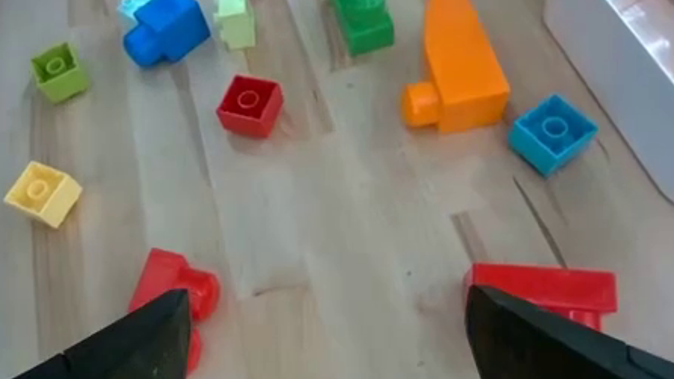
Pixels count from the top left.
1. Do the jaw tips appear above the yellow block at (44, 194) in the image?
No.
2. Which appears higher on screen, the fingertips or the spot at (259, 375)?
The fingertips.
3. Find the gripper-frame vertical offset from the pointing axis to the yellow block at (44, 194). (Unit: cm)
Down: 3.0 centimetres.
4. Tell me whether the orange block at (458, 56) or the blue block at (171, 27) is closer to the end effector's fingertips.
The orange block.
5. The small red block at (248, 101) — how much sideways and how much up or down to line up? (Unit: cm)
Left: 4.1 centimetres, then up: 2.2 centimetres.
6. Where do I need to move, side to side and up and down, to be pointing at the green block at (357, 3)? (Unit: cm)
Right: 3.0 centimetres, then up: 8.2 centimetres.
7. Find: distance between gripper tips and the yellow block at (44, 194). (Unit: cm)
About 26.3 centimetres.
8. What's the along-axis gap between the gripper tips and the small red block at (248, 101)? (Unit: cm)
About 23.6 centimetres.
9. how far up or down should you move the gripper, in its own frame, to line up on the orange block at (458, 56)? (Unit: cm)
Up: 5.1 centimetres.
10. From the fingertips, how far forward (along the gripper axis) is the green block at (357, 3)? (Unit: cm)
About 25.4 centimetres.
